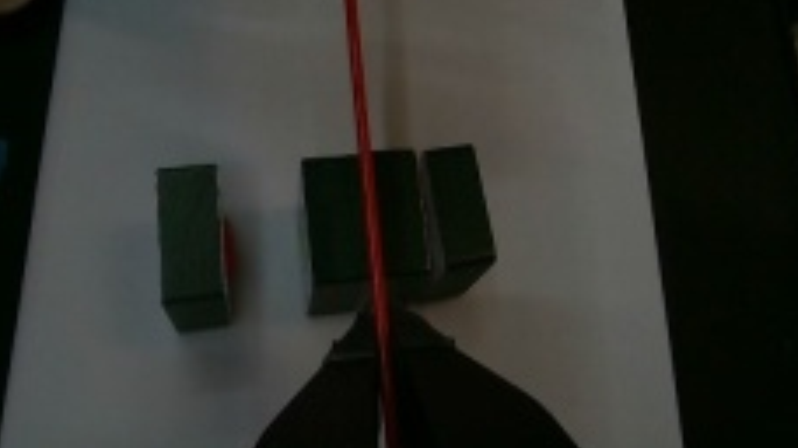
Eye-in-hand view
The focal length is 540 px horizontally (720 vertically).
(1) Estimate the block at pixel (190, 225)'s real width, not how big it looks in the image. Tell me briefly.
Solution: Close to 1.8 centimeters.
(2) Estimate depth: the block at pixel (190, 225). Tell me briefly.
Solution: Close to 16.7 centimeters.
